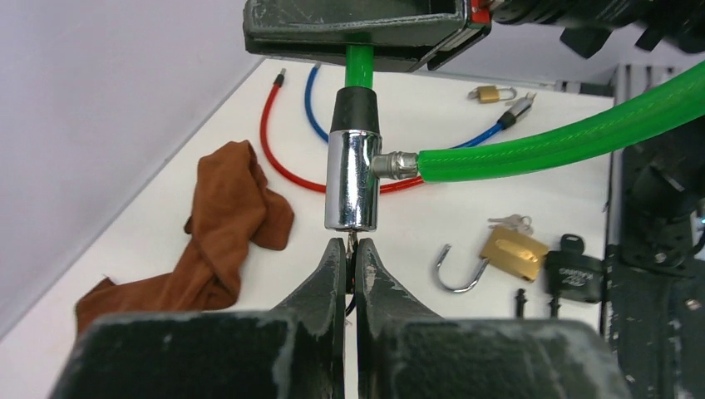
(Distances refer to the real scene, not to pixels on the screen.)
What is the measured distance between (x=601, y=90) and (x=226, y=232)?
66.3 centimetres

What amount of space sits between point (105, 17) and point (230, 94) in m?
0.263

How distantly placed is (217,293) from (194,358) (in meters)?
0.477

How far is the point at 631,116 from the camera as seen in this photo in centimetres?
10.0

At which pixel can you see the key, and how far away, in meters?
(352,239), 0.136 meters

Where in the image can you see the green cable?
[549,137]

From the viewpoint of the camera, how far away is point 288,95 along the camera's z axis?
2.394 ft

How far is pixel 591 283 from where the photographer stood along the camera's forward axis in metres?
0.387

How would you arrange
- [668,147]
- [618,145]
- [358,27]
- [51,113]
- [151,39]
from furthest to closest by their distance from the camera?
[151,39]
[51,113]
[668,147]
[358,27]
[618,145]

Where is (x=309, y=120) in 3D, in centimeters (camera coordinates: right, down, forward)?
(-9.0, -14.9, 66.4)

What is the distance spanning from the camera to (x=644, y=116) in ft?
0.321

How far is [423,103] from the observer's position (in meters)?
0.648

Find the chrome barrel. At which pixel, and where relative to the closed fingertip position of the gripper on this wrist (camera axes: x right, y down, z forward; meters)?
[351, 178], offset (-0.001, -0.027, -0.015)

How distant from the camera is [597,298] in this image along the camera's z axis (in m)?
0.384

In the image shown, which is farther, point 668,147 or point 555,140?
point 668,147

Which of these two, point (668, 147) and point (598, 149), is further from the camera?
point (668, 147)

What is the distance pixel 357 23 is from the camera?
0.445 ft

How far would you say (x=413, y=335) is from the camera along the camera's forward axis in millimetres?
34

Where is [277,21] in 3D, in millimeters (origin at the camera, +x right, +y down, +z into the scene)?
(-30, -66, 132)

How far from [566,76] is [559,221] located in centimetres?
34.7
